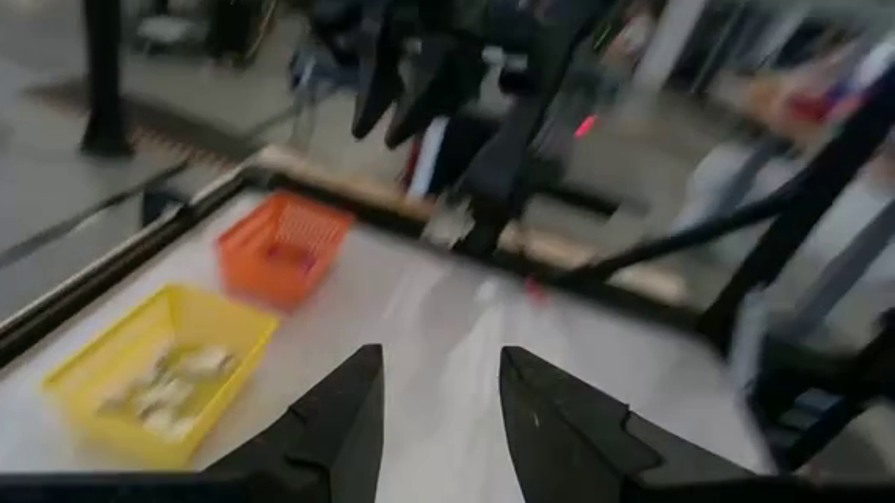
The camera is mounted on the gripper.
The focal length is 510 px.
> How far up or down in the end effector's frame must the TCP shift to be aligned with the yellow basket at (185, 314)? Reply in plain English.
The gripper's vertical error to the yellow basket at (185, 314), expressed in its own frame, is 13.6cm down.
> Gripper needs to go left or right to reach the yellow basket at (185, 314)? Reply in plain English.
Relative to my fingers, the yellow basket at (185, 314) is on my left.
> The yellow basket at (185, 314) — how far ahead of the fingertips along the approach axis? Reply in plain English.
The axial distance from the jaws to the yellow basket at (185, 314) is 33.5cm.
